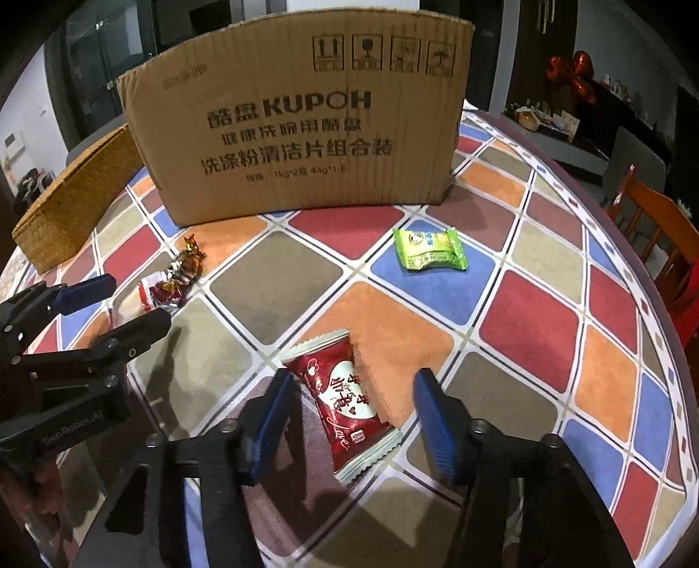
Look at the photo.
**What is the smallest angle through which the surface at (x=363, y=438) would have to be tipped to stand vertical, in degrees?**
60

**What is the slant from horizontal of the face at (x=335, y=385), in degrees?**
3

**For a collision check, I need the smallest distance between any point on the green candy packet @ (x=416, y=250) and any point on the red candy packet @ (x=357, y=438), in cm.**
6

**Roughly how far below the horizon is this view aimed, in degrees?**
52

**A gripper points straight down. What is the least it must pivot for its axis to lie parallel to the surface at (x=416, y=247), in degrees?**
74

